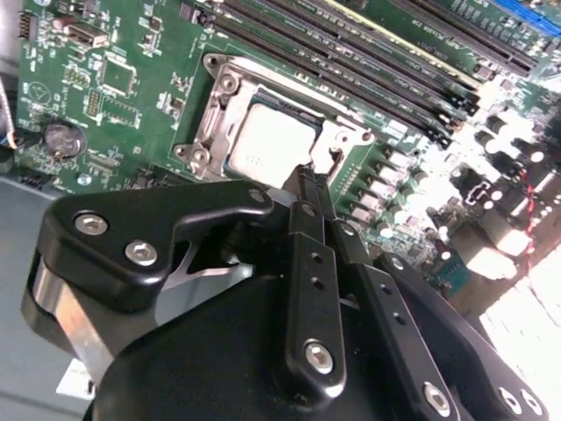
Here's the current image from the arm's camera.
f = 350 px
Of point column 233, row 139 and point column 32, row 379, the one farther from the camera is point column 233, row 139.
From the lens, point column 237, row 328 is about 2.8 inches away.
When point column 83, row 360 and point column 543, row 119 are compared by distance to the camera, the closer is point column 83, row 360.
Measured from the camera, point column 323, row 132 is 7.5 inches away.
The estimated depth of point column 509, row 114 from the camera is 7.4 inches.
